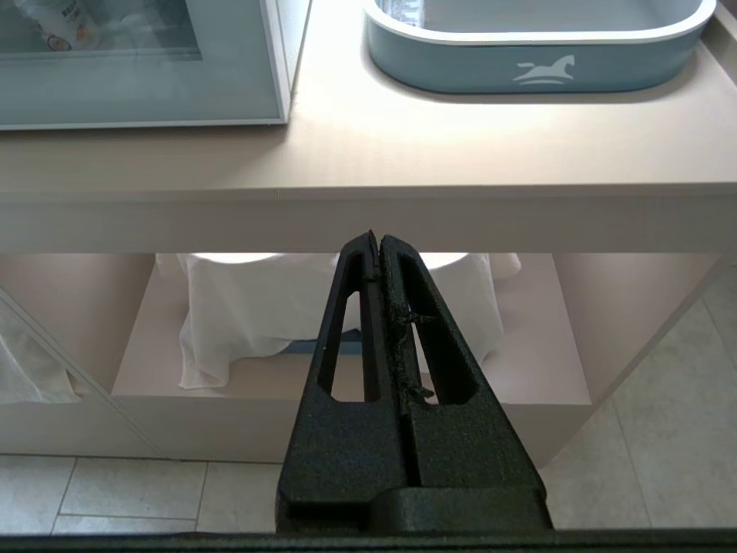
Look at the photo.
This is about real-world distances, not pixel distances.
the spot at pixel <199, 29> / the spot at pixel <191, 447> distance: 35.8 in
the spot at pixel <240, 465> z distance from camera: 45.4 in
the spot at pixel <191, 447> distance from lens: 41.7 in
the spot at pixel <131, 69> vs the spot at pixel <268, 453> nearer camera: The spot at pixel <131, 69>
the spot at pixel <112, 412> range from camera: 35.6 in
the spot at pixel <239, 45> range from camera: 15.9 in
